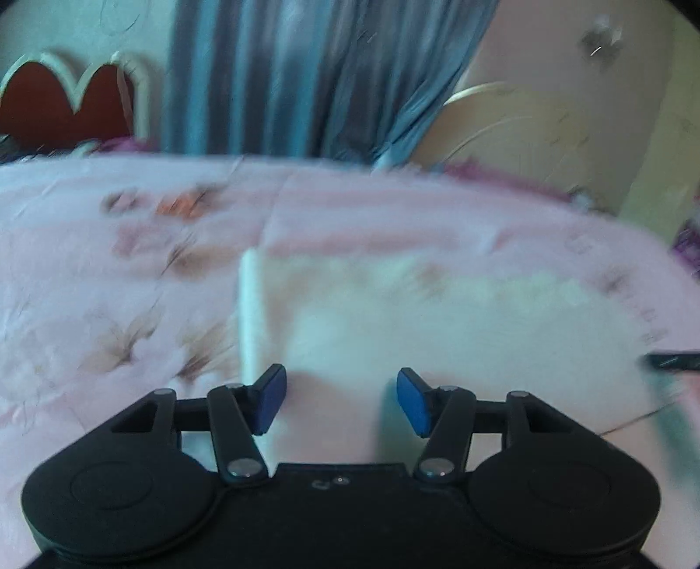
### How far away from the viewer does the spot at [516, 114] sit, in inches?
About 53.1 in.

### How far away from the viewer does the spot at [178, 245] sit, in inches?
About 8.4 in.

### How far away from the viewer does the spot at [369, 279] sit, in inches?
About 9.3 in.

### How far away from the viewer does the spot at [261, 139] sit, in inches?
About 50.6 in.

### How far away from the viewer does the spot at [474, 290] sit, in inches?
About 10.0 in.

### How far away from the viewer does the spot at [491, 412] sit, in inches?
About 3.6 in.

